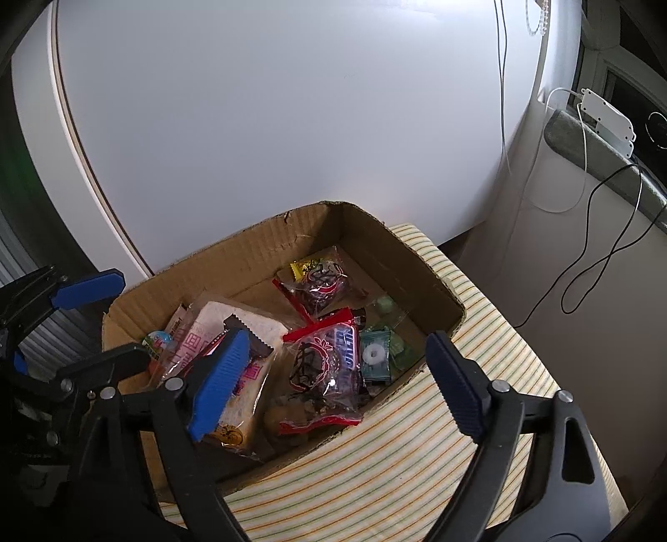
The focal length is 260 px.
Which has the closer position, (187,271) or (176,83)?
(176,83)

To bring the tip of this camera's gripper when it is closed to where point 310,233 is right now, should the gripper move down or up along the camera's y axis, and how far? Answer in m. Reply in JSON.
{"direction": "up", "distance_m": 0.067}

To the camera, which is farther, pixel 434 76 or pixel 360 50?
pixel 434 76

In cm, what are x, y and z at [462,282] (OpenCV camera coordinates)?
(14.0, 2.1, 26.1)

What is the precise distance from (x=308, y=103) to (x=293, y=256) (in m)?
0.15

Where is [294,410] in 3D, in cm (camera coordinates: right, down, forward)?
(-2.7, 9.6, 14.7)

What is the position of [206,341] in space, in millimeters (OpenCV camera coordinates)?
(-97, 58, 169)

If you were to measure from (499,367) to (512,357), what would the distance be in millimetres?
20

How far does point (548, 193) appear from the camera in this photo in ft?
1.18

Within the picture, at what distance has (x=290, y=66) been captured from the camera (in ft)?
0.48

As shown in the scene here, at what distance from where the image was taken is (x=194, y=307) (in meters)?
0.20

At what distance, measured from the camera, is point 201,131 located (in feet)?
0.49

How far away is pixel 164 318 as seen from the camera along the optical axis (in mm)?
203

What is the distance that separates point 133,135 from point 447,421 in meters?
0.32

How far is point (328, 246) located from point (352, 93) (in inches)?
6.37

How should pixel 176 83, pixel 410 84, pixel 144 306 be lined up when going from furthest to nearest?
pixel 410 84
pixel 144 306
pixel 176 83

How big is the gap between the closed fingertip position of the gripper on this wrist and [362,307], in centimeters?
9.6

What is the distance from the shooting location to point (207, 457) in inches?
5.45

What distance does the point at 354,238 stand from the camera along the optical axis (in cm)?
26.9

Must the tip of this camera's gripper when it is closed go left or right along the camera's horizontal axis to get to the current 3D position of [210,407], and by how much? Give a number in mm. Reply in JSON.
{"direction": "left", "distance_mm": 42}

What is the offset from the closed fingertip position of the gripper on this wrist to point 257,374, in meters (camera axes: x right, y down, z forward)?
(-0.056, 0.041, 0.033)

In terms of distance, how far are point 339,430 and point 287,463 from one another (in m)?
0.04

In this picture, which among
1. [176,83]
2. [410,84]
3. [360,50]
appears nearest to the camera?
[176,83]

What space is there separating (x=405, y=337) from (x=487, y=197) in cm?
40.9

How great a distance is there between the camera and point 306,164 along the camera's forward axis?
0.22m

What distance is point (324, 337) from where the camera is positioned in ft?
0.54
